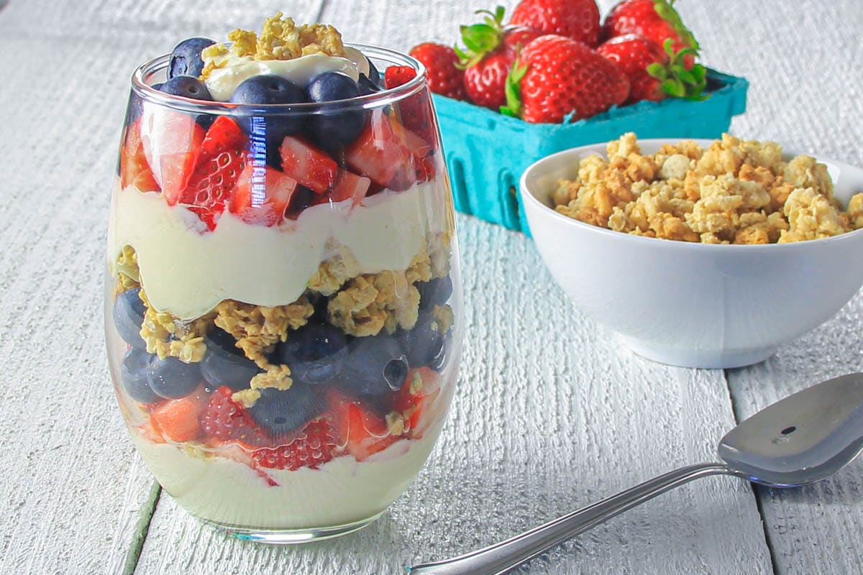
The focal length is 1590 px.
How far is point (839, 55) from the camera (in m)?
0.80
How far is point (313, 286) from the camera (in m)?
0.35
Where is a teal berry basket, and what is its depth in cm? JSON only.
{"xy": [522, 144], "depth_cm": 56.9}
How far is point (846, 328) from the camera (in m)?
0.52
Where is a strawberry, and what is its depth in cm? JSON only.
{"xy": [562, 82], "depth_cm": 55.8}
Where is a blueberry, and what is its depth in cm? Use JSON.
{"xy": [335, 120], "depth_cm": 34.9}
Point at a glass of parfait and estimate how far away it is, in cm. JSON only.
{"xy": [282, 281], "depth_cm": 35.3}
